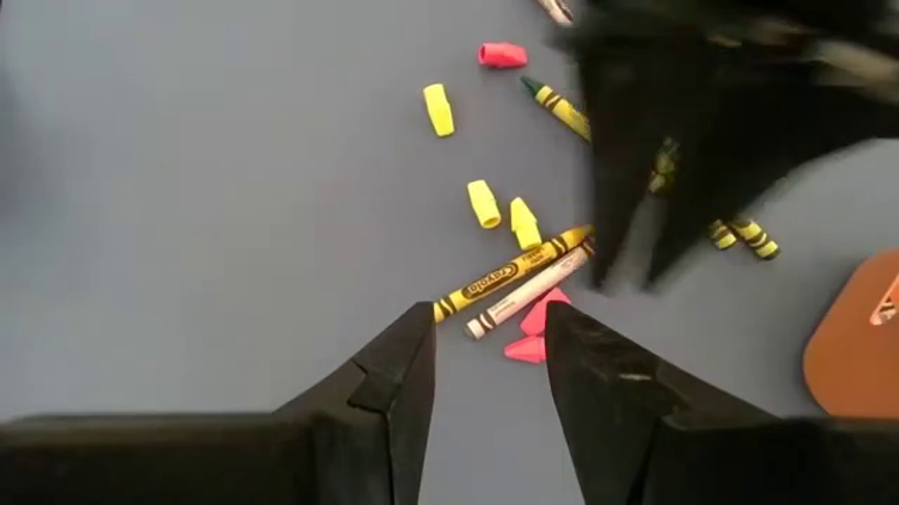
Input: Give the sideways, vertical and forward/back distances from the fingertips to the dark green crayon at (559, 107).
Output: 4.4 centimeters to the right, then 4.4 centimeters up, then 14.4 centimeters forward
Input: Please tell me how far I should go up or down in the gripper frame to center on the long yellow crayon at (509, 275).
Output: 2.9 centimeters down
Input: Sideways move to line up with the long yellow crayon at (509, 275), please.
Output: 1.7 centimeters to the right
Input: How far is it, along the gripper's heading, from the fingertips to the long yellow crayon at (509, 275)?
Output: 10.0 centimeters
